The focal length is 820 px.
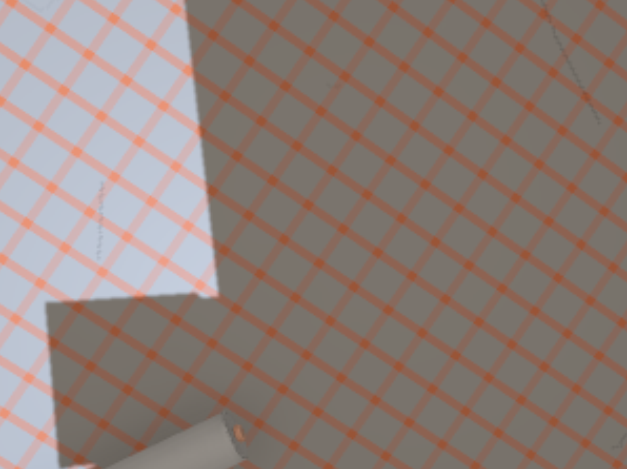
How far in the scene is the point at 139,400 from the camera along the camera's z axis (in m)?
0.172

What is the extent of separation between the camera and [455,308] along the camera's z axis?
0.167 m

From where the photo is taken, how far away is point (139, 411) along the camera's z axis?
6.77 inches

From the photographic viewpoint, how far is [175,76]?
0.553 ft
